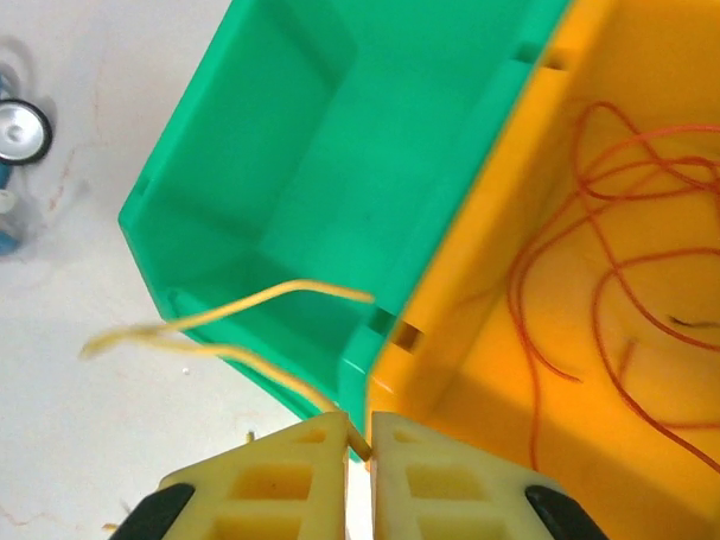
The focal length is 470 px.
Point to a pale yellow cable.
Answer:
[249, 304]

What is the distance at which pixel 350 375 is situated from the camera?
137mm

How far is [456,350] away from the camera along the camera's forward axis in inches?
6.79

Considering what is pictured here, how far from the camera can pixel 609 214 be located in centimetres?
18.7

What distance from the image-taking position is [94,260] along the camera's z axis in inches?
11.38

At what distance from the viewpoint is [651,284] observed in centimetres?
17.8

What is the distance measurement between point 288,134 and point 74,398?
205 mm

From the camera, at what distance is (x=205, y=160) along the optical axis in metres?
0.19

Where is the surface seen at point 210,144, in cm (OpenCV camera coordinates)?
(-6.1, -5.2, 19.0)

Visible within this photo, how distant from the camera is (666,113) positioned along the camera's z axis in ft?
0.52

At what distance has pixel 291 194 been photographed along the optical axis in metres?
0.24

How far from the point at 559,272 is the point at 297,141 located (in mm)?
137

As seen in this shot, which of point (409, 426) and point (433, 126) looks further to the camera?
point (433, 126)

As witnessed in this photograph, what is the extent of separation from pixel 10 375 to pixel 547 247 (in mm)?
333

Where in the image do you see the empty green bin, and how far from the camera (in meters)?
(273, 185), 0.235 meters

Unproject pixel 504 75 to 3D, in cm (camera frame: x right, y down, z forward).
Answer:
(4.2, -5.7, 13.6)

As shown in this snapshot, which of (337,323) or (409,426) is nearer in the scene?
(409,426)

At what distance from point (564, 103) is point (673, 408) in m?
0.12

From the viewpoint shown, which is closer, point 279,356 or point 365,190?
point 279,356
